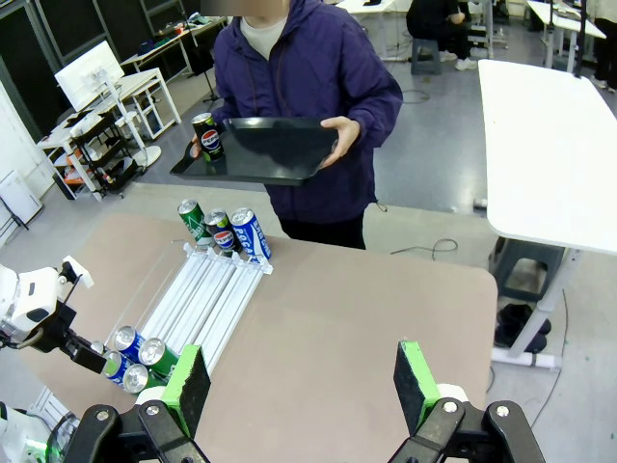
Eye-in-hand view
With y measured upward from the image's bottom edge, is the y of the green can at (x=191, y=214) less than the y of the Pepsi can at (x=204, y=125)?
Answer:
Yes.
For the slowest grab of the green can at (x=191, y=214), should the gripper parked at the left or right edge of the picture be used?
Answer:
Right.
